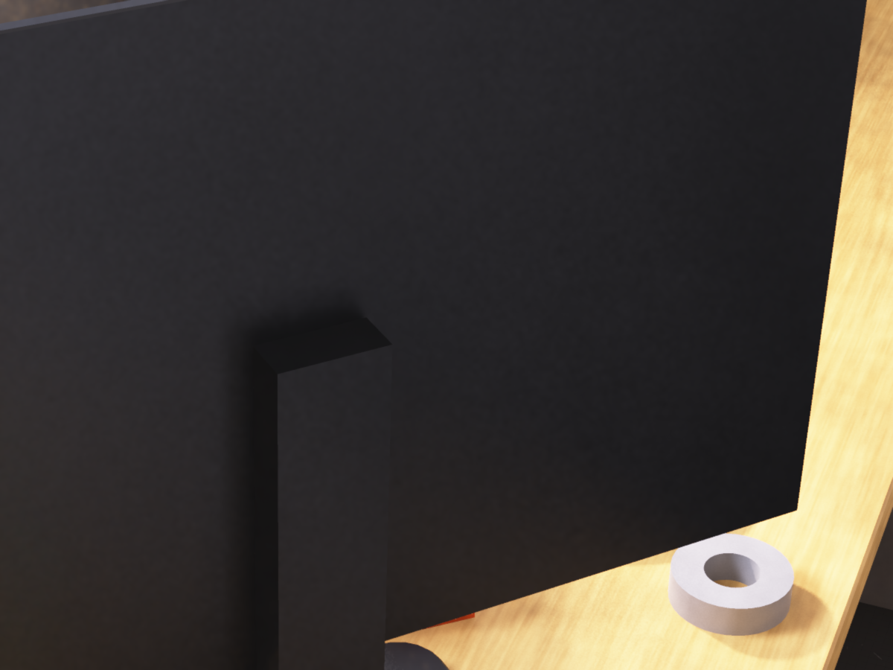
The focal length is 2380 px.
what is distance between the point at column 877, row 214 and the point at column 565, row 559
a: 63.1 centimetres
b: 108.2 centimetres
a

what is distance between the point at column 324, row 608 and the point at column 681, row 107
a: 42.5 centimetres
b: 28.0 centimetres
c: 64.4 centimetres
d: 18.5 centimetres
b

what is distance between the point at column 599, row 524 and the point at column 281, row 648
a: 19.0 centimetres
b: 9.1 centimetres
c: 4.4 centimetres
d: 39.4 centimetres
a

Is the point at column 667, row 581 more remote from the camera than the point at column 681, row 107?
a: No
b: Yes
b

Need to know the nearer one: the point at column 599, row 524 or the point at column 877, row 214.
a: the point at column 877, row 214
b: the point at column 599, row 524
b

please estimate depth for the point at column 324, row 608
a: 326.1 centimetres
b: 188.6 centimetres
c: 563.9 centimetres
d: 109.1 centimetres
d

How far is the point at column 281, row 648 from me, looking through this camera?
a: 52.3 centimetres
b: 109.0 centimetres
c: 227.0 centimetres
b

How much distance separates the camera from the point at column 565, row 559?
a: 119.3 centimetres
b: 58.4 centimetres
a

